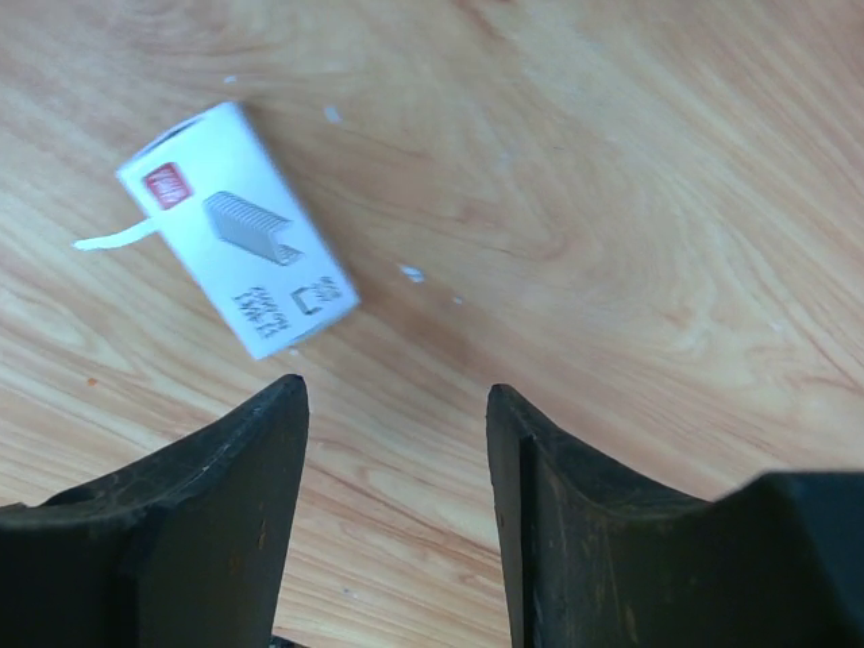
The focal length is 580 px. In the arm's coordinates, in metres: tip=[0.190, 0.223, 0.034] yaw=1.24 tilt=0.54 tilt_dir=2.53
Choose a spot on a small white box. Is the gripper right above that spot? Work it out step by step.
Small white box: pixel (203, 181)
Going straight down, the gripper lands at: (386, 356)
Offset right in the picture ≈ -0.041 m
Offset up in the picture ≈ 0.055 m
Picture right, in the arm's axes = (cos(yaw), sin(yaw)) = (cos(1.24), sin(1.24)) = (0.325, 0.946)
Picture up, in the arm's axes = (-sin(yaw), cos(yaw)) = (-0.946, 0.325)
Move = offset right × picture right + offset up × picture up = -0.041 × (0.325, 0.946) + 0.055 × (-0.946, 0.325) = (-0.065, -0.021) m
Target = tip + move = (0.190, 0.223) + (-0.065, -0.021) = (0.125, 0.202) m
Distance to move = √((-0.065)² + (-0.021)²) = 0.068 m
Lined up (within 0.02 m)? 0.068 ≥ 0.02, so no
